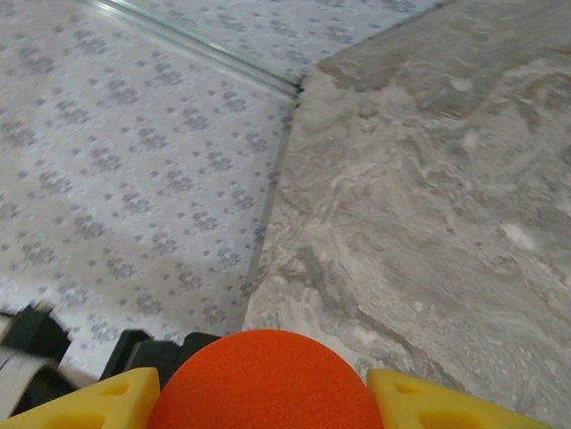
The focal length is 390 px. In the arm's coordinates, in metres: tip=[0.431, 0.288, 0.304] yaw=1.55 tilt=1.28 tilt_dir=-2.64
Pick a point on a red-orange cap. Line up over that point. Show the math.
Red-orange cap: at (262, 413)
Spot straight below the gripper: (262, 390)
Offset right in the image ≈ 0.012 m
Offset up in the image ≈ -0.007 m
Image right, in the arm's axes = (cos(yaw), sin(yaw)) = (cos(1.55), sin(1.55)) = (0.021, 1.000)
Image up, in the arm's axes = (-sin(yaw), cos(yaw)) = (-1.000, 0.021)
Move = offset right * image right + offset up * image up = 0.012 * (0.021, 1.000) + (-0.007) * (-1.000, 0.021) = (0.007, 0.012) m
Target = tip + move = (0.431, 0.288) + (0.007, 0.012) = (0.438, 0.300) m
Length of the move = sqrt(0.007^2 + 0.012^2) = 0.014 m
Lined up to begin with (within 0.02 m)? 0.014 < 0.02, so yes
